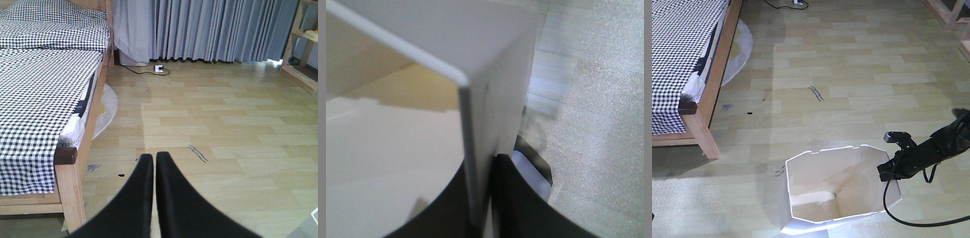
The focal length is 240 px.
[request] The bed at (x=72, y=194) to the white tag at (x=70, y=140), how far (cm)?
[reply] about 21 cm
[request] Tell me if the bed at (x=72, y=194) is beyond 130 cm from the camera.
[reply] no
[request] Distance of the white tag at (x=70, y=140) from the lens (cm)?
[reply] about 88 cm
